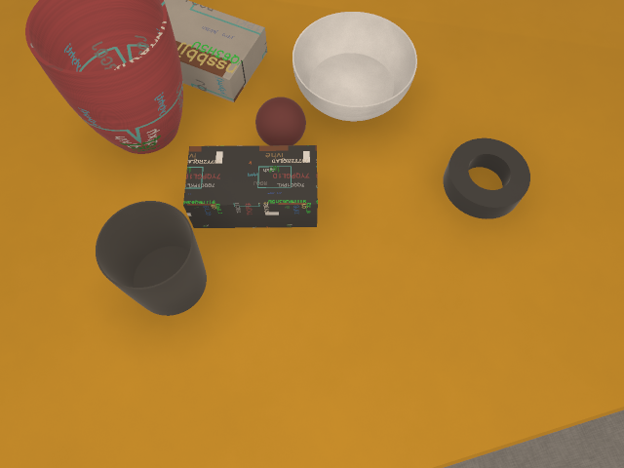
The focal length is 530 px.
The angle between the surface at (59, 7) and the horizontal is 90°.
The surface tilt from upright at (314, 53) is 31°.
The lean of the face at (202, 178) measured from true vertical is 90°.
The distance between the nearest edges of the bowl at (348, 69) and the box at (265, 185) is 3.8 cm.
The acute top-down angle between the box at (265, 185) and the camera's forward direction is 89°.
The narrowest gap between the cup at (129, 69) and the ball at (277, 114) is 5.7 cm.
